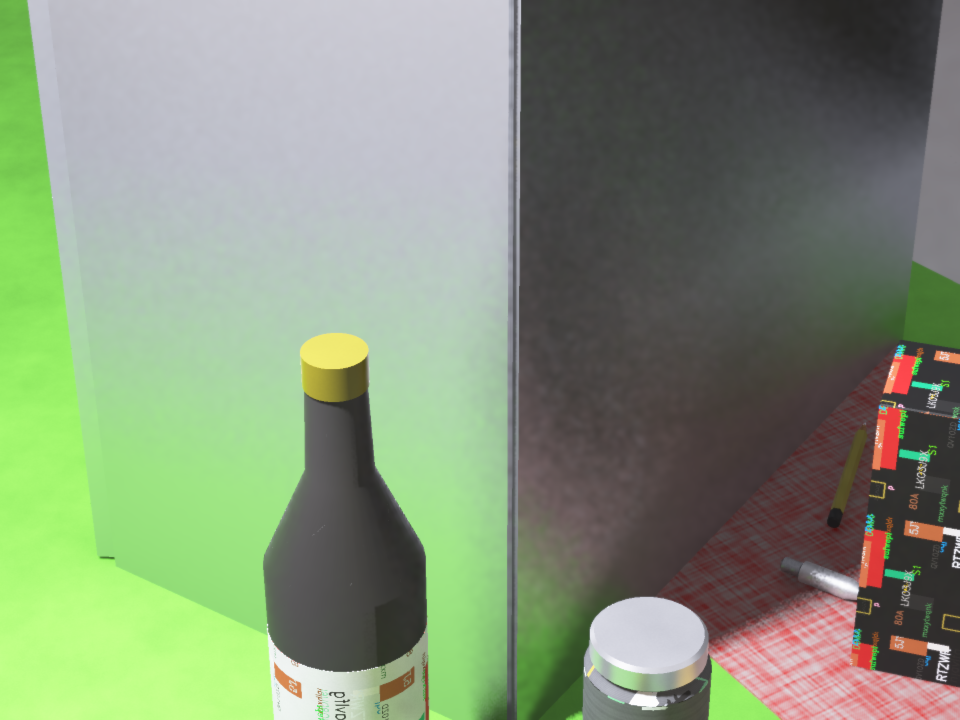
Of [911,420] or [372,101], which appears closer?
[372,101]

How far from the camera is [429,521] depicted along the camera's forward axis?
3.671 feet

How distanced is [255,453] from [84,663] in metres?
0.17

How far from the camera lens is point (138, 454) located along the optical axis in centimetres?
123.6

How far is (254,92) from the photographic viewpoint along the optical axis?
1049 mm

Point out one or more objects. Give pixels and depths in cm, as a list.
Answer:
- pencil (847, 477): 135.9 cm
- jar (647, 663): 101.6 cm

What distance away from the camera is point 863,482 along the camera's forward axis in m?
1.37

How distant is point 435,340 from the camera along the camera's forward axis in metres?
1.06

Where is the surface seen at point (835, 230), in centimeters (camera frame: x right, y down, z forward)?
(22.2, -8.1, 134.0)

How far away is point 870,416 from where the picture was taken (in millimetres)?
1431

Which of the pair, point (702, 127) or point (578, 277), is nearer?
point (578, 277)

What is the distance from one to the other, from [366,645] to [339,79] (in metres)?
0.27

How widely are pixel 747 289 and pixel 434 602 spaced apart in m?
0.27

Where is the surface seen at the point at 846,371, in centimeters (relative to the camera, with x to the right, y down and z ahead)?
(24.5, 0.8, 143.5)

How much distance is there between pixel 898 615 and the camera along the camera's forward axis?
1.19 m

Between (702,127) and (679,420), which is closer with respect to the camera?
(702,127)

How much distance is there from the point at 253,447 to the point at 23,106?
0.77 meters

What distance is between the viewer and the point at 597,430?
1134mm
